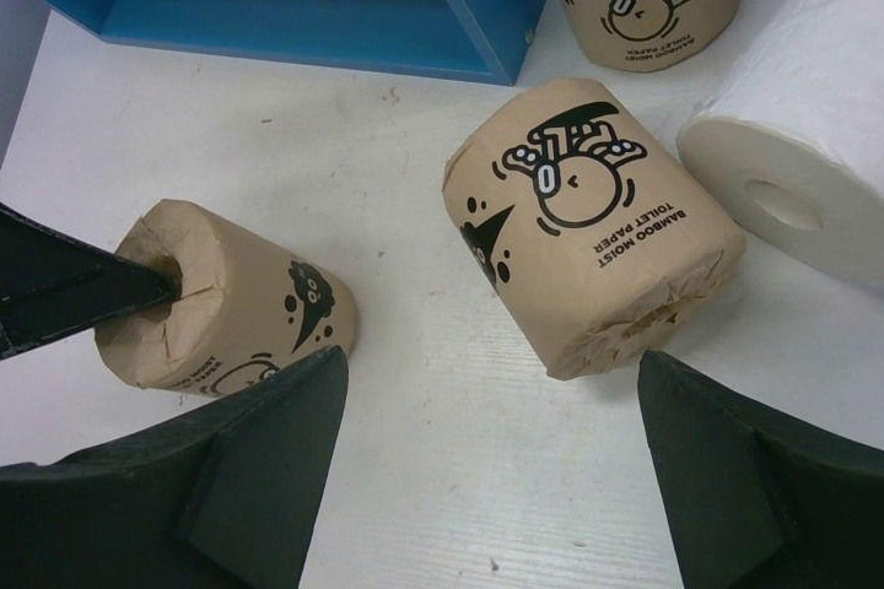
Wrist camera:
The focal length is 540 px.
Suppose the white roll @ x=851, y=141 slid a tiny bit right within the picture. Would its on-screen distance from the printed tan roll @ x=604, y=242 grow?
yes
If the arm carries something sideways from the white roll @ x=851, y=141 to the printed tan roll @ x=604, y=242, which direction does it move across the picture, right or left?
left
